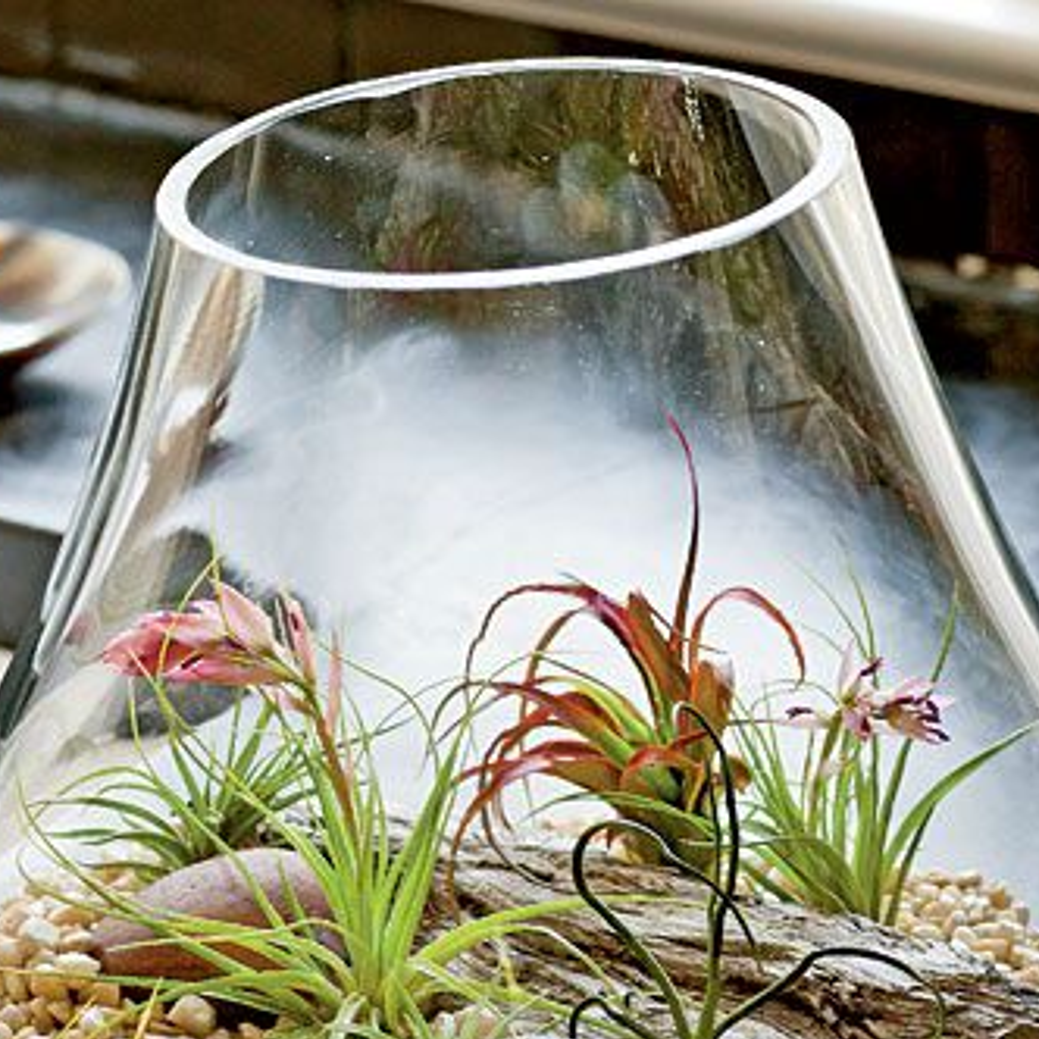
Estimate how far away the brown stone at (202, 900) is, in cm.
128.4
